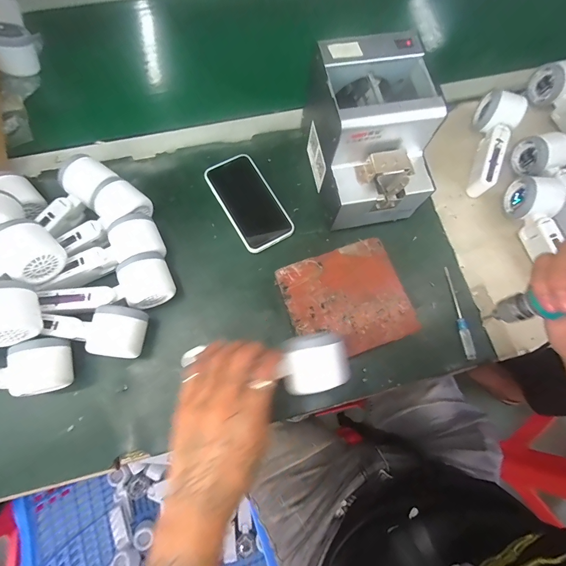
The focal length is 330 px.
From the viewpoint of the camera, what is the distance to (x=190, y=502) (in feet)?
0.868

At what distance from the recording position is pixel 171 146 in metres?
0.491

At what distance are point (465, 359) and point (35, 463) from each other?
20.87 inches

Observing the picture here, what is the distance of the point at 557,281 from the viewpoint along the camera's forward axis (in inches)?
9.42

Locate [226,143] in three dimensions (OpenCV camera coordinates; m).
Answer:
(-0.085, -0.211, 0.496)

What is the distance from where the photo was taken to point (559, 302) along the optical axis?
0.239 meters

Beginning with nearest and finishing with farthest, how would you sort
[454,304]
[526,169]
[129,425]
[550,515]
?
[129,425] < [454,304] < [526,169] < [550,515]

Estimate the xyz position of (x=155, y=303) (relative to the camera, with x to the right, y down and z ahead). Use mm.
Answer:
(-160, 26, 409)

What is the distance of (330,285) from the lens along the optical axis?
40.6cm

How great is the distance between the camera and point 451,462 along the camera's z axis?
518 mm

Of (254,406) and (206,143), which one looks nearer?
(254,406)

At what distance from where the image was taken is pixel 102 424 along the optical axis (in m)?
0.393

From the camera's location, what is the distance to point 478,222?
0.484m

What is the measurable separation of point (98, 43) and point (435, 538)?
122.8cm

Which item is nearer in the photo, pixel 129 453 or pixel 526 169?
pixel 129 453

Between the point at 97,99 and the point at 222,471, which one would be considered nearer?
the point at 222,471

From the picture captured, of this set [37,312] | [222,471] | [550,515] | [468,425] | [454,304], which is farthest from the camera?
[550,515]

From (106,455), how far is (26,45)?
0.613 m

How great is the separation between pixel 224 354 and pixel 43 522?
2.399 ft

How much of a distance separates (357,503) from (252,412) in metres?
0.318

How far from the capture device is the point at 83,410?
39.1 centimetres

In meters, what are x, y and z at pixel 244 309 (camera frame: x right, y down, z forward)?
(-0.052, 0.035, 0.437)

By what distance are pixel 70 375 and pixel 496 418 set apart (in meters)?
1.209
